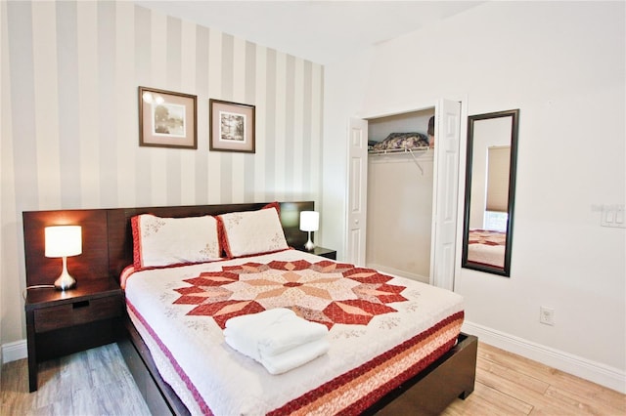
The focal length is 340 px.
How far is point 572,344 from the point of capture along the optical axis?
91.0 inches

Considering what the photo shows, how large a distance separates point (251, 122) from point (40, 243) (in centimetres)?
205

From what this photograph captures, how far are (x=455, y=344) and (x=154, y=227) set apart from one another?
7.31 ft

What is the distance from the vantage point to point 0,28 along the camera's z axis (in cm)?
220

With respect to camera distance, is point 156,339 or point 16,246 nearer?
point 156,339

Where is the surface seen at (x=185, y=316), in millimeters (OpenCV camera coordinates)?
(-608, 519, 1604)

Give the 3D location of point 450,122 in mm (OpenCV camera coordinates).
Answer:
(1138, -709, 2789)

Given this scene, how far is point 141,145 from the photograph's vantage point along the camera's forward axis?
111 inches

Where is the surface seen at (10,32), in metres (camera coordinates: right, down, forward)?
(-2.02, -1.17, 2.24)

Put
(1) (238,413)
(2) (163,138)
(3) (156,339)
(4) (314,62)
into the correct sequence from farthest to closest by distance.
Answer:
(4) (314,62)
(2) (163,138)
(3) (156,339)
(1) (238,413)

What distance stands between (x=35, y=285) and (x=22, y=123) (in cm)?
112

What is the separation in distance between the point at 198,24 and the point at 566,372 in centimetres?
401

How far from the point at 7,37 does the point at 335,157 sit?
2.95 meters

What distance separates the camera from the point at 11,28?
225 cm

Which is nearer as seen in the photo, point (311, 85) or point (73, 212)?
point (73, 212)

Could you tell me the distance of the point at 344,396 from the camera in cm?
130

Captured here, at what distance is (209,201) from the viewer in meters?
3.23

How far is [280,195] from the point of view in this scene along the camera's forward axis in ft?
12.4

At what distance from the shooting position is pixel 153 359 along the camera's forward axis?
1.74 metres

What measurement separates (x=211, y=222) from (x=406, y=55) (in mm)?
2407

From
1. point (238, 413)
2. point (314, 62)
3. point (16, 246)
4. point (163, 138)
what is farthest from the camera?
point (314, 62)

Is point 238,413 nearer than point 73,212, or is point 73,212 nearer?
point 238,413

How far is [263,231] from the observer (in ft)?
10.1
